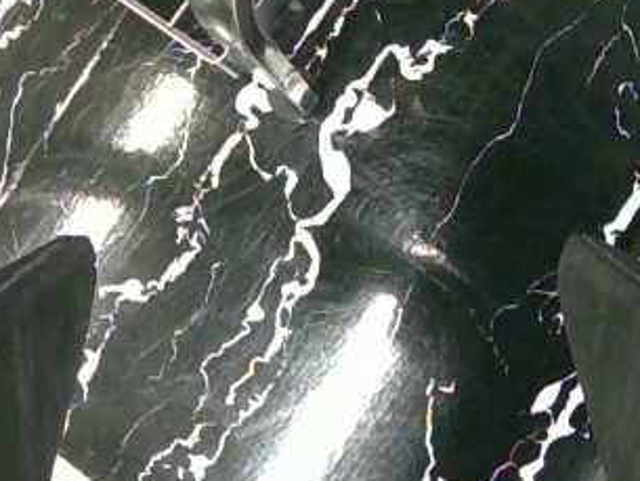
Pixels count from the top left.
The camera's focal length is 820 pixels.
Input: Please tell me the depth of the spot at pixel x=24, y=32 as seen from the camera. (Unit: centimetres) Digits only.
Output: 38
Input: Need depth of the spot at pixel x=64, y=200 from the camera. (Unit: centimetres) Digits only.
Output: 38
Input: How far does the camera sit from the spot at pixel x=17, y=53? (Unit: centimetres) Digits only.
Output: 38
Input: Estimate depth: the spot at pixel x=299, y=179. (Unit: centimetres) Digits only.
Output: 36
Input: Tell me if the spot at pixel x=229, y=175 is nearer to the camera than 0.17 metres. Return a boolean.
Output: False
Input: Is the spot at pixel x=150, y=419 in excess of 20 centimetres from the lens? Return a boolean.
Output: True
